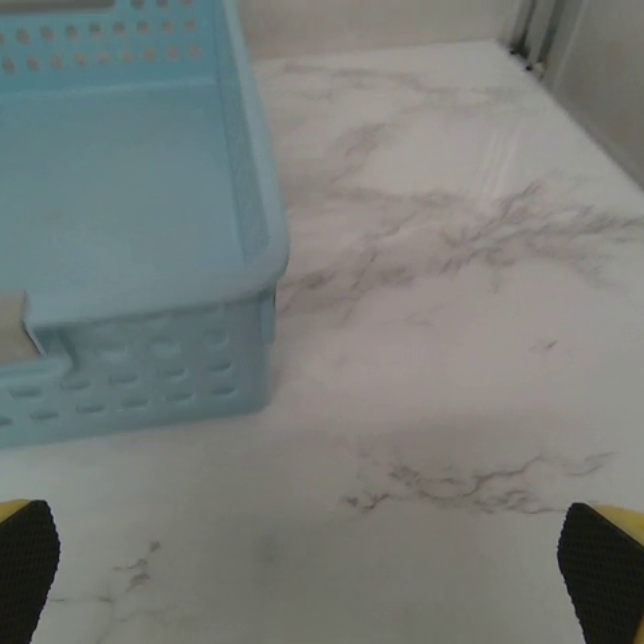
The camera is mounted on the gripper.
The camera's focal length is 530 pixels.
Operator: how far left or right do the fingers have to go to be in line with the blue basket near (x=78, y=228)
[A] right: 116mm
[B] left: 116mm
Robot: [B] left: 116mm
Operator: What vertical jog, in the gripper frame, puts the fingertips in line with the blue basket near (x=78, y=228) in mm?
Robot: up: 1mm
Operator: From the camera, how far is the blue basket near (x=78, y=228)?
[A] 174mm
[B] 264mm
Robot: [B] 264mm
